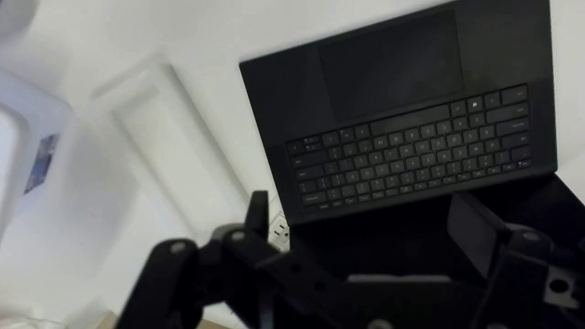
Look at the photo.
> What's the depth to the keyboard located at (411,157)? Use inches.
16.5 inches.
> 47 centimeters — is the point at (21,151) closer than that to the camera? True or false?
True.
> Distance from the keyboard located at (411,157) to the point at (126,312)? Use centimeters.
38.8 centimeters.
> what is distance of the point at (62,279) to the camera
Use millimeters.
524 millimeters.
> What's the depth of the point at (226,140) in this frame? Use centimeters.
43.1 centimeters.
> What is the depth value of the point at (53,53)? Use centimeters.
40.8 centimeters.
